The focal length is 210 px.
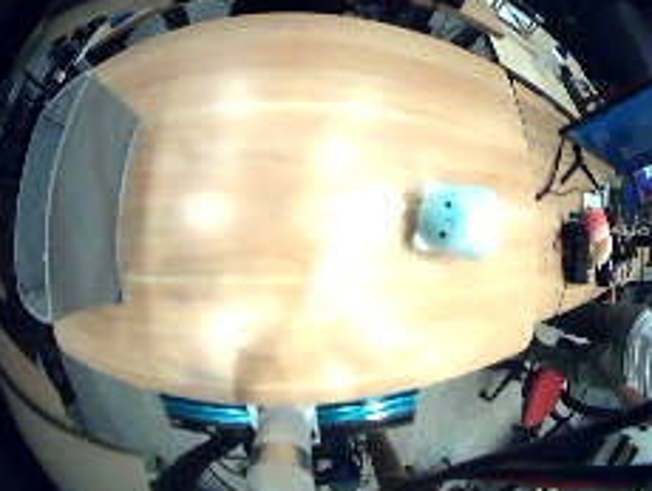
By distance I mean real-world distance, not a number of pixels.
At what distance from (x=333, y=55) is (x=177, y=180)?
34.9cm

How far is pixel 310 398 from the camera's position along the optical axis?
0.311 meters

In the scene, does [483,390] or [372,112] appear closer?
[372,112]

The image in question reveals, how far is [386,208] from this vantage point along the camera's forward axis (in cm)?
31.5

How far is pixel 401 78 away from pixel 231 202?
1.235 feet

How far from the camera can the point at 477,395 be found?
1145 mm

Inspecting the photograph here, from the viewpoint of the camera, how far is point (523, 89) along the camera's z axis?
380 millimetres

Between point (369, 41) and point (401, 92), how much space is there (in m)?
0.143

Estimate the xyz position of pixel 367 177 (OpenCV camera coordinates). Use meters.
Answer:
(0.062, -0.104, 0.313)

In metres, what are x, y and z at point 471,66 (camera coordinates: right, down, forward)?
(0.333, -0.426, 0.324)

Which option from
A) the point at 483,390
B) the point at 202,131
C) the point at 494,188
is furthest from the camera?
the point at 483,390

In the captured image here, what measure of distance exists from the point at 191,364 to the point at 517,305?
635 millimetres

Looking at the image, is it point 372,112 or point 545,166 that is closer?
point 372,112

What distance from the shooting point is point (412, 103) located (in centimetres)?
31.6

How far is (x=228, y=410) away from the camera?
14.75 inches

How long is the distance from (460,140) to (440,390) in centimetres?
150.0

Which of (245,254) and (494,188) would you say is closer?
(245,254)

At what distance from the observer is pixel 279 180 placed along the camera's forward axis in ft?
1.003

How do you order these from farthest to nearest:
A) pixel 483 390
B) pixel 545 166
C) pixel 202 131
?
1. pixel 483 390
2. pixel 545 166
3. pixel 202 131

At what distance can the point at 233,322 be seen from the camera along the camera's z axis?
0.303 m

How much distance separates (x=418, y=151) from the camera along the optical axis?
31.7cm

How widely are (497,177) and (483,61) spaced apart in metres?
0.340

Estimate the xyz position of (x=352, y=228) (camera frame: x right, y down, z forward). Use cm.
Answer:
(3.9, -2.4, 31.2)
